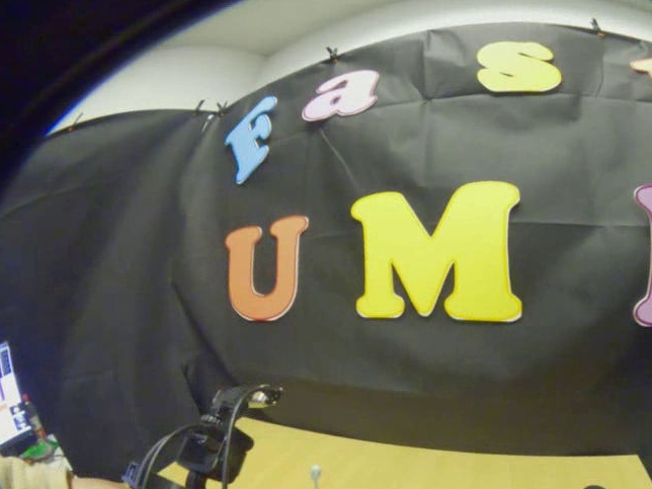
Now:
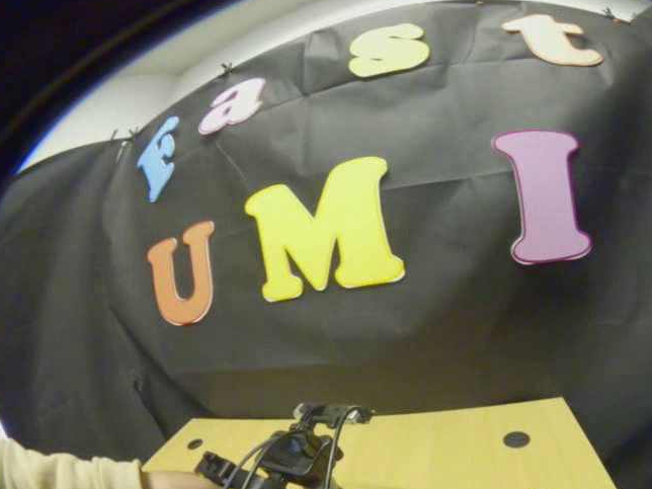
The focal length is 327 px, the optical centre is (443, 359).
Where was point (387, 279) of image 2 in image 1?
[501, 318]
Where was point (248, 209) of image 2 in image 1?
[355, 212]
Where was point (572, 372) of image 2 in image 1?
out of view
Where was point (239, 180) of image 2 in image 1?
[346, 179]
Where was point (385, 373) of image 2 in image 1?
[476, 411]
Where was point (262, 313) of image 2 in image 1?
[352, 327]
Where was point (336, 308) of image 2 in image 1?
[438, 337]
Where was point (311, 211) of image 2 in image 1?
[428, 228]
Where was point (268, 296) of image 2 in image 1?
[362, 310]
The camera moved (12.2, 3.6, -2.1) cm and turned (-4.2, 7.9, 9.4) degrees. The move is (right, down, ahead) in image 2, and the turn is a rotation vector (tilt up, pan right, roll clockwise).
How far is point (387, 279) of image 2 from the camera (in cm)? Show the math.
In image 1: (501, 318)
Lens distortion: too large to triangulate
Depth: about 65.2 cm
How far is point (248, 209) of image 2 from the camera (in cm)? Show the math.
In image 1: (355, 212)
Lens distortion: too large to triangulate
Depth: about 61.1 cm
